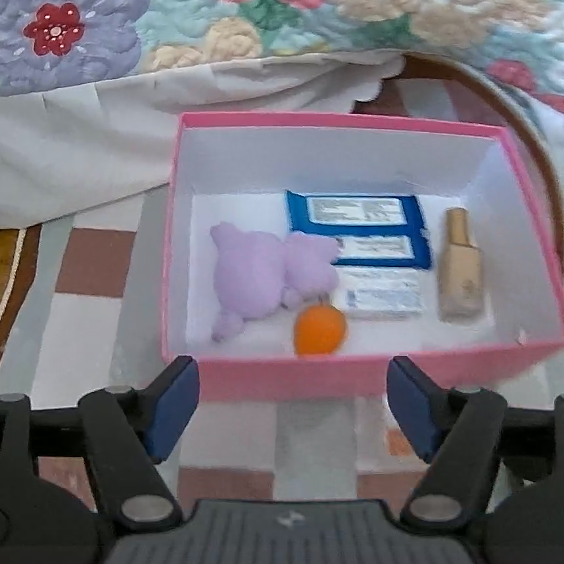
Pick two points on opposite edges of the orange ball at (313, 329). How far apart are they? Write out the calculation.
Actual span ≈ 4.1 cm
Opposite edges: (293, 329), (346, 329)
Span in pixels = 346 − 293 = 53 px
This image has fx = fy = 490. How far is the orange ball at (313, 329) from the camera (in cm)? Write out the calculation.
Distance from the camera = focal length × actual span / span in pixels = 490 × 4.1 / 53 = 37.9 cm
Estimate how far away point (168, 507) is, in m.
0.06
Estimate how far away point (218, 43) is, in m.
0.39
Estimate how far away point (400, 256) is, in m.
0.42
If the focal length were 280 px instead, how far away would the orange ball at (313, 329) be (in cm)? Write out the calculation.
Distance from the camera = focal length × actual span / span in pixels = 280 × 4.1 / 53 = 21.7 cm
